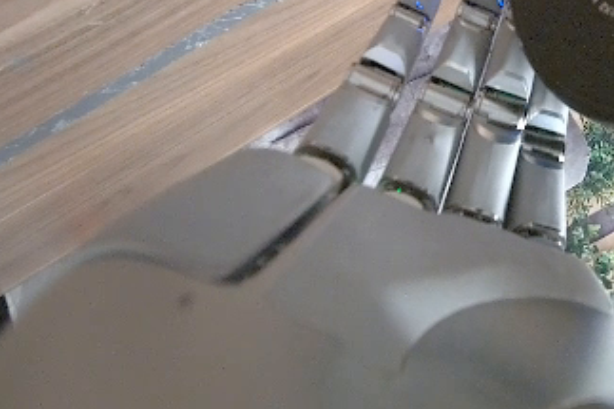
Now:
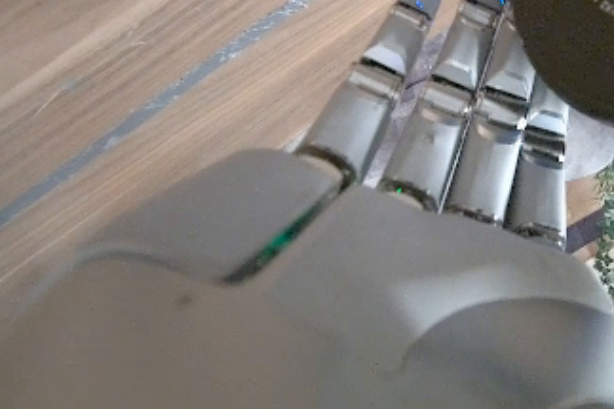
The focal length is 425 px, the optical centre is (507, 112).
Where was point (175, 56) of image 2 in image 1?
[137, 39]
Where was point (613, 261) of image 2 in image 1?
hidden
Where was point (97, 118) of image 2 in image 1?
[46, 99]
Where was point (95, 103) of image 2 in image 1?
[45, 82]
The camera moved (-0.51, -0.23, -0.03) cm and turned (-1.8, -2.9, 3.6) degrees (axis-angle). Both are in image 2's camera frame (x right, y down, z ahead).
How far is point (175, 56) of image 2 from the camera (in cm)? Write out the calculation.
Same point in image 1: (137, 39)
Lens distortion: small, but non-square pixels can throw off triangulation
Depth by eye ≈ 28.3 cm
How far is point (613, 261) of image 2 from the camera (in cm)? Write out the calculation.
Same point in image 1: hidden, so can't triangulate
Depth by eye ≈ 53.6 cm
